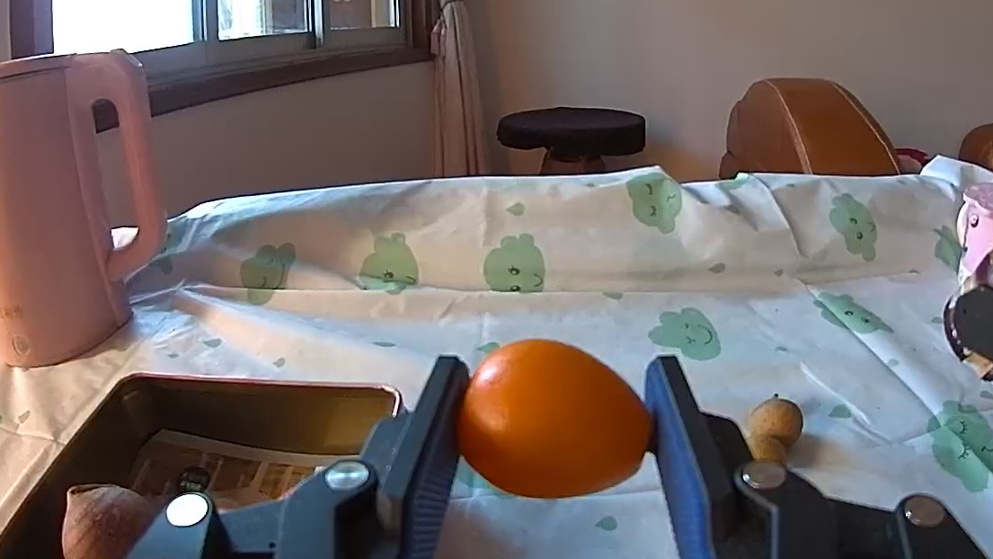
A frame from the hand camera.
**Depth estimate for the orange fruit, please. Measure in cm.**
9.8 cm.

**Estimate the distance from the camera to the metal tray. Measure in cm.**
17.6 cm.

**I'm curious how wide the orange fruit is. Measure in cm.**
3.7 cm.

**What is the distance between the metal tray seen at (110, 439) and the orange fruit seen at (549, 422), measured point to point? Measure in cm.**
22.6 cm.

